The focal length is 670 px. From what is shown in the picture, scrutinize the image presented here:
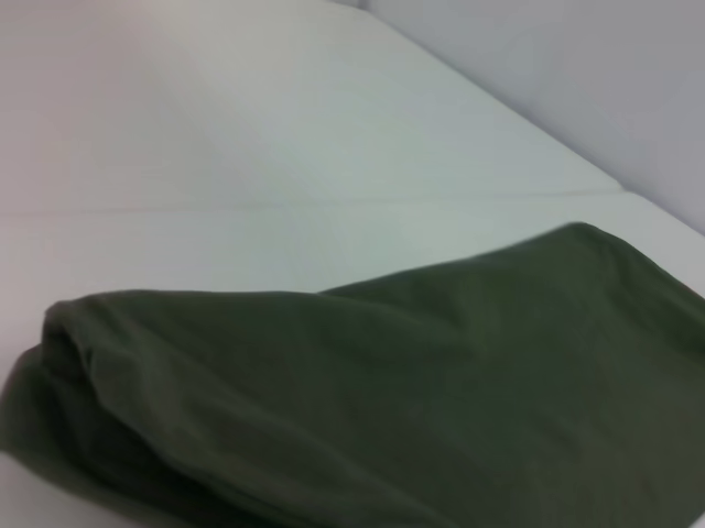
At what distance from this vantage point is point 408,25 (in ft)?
3.762

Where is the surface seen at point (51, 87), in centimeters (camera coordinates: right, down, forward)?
(-22.2, -13.7, 51.2)

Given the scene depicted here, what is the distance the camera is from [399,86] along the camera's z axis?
2.912ft

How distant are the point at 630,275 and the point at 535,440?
275 millimetres

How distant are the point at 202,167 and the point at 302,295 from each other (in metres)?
0.162

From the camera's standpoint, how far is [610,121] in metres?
0.910

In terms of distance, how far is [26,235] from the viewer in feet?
1.179

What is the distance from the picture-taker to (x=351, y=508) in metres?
0.272

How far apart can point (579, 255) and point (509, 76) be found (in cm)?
50.6

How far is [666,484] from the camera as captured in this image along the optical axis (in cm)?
38.0

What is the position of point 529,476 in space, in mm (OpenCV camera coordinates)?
(93, 106, 343)

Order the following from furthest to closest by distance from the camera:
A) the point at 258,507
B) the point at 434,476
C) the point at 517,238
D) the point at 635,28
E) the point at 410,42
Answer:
the point at 410,42, the point at 635,28, the point at 517,238, the point at 434,476, the point at 258,507

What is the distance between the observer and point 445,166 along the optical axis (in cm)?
69.9

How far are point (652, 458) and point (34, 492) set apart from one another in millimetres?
330

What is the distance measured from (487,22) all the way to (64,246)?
848mm

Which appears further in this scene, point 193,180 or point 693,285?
point 693,285

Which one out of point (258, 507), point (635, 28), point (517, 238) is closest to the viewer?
point (258, 507)

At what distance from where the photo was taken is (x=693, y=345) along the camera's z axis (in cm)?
52.0

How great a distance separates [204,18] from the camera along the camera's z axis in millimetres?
807

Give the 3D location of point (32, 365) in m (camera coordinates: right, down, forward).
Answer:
(-0.129, 0.041, 0.281)

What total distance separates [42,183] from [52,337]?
15.0cm

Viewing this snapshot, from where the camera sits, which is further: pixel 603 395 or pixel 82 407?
pixel 603 395
